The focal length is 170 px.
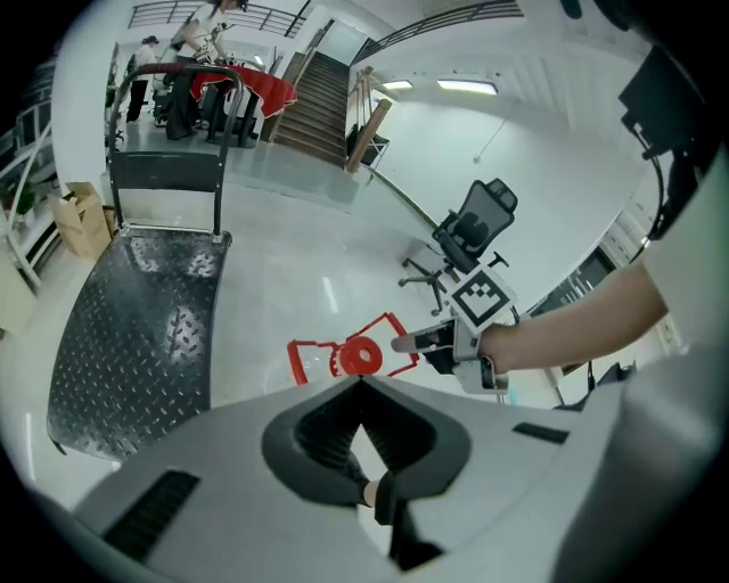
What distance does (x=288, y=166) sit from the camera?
1.37 m

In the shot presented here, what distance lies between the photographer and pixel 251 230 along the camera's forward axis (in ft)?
3.25

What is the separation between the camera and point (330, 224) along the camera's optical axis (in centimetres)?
122.4

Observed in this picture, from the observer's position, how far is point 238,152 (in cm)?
114.6

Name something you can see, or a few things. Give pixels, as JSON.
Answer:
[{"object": "cap", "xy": [360, 356]}]

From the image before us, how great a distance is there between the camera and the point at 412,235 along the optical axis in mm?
1634

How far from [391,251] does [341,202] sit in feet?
2.17

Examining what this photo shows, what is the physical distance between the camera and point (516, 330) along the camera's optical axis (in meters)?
0.17

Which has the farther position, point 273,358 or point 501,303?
point 273,358

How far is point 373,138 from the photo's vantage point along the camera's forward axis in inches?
93.39

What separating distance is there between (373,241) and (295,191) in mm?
752

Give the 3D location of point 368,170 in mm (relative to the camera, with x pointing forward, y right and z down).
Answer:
(3090, 145, -2515)

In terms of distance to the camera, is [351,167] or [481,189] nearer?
[481,189]

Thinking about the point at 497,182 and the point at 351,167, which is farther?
the point at 351,167

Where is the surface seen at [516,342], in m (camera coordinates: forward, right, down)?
(0.165, 0.191, 0.061)

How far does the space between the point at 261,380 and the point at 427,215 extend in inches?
123.34

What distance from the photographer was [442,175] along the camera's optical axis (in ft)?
8.02

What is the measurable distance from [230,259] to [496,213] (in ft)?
6.67
